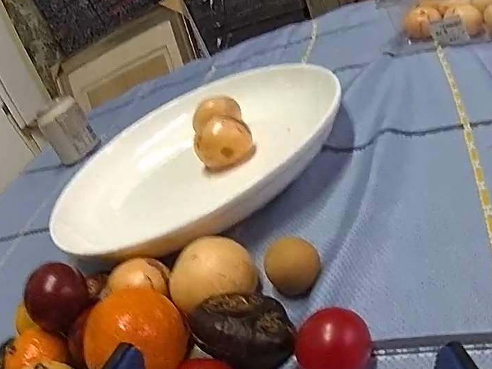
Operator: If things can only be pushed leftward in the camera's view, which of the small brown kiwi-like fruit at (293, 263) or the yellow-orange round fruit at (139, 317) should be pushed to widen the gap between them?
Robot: The yellow-orange round fruit.
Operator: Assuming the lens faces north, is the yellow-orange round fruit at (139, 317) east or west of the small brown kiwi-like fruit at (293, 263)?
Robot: West.
